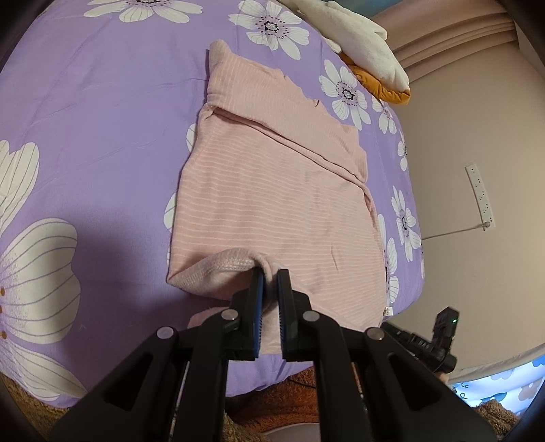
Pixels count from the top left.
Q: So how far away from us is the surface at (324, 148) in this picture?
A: 13 in
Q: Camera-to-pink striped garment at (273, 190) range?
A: 9 in
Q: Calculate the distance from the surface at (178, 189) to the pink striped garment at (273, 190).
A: 4 in
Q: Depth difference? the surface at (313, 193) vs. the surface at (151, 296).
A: 6 in
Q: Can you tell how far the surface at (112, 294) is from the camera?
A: 4 in
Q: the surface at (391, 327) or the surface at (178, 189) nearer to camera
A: the surface at (178, 189)
